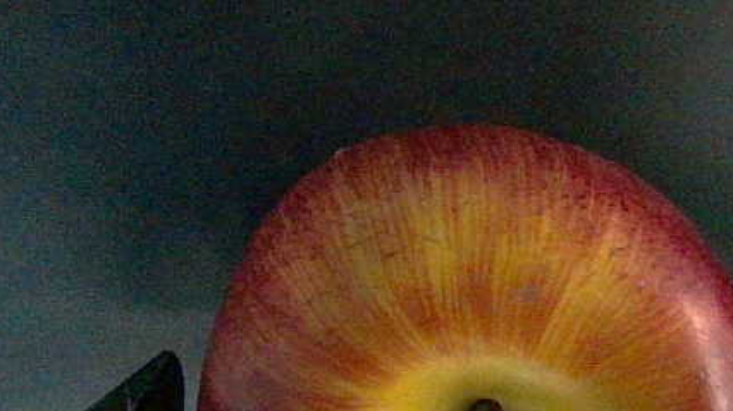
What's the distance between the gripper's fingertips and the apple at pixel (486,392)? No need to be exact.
2 centimeters.
